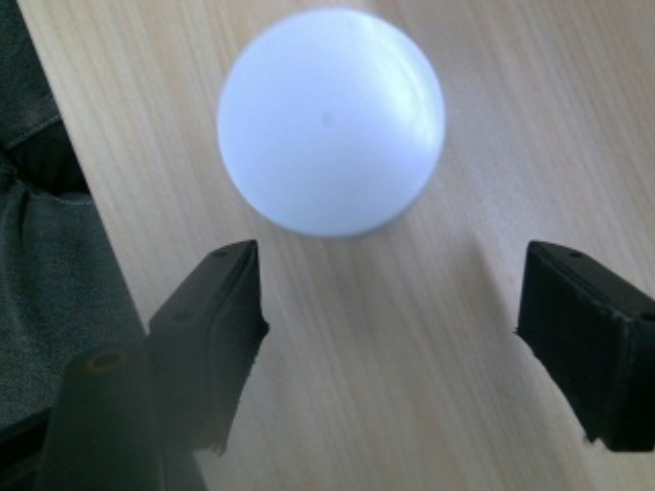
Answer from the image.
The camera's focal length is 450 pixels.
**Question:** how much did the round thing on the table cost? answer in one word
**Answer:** unknown

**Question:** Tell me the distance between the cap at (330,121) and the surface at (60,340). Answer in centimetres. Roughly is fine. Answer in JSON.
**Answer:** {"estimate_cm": 19}

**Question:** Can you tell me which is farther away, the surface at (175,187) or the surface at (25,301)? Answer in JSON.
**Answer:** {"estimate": "surface at (25,301)"}

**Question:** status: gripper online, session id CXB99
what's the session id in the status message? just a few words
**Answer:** it's CXB99

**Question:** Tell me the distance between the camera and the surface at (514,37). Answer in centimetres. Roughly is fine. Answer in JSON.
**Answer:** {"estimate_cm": 13}

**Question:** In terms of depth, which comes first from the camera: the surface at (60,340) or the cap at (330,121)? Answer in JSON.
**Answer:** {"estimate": "cap at (330,121)"}

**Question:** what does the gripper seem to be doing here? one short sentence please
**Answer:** it looks like it's lining up to grab a round white object.

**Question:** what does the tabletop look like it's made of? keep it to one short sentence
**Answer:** it looks like wood or a wood-grain laminate.

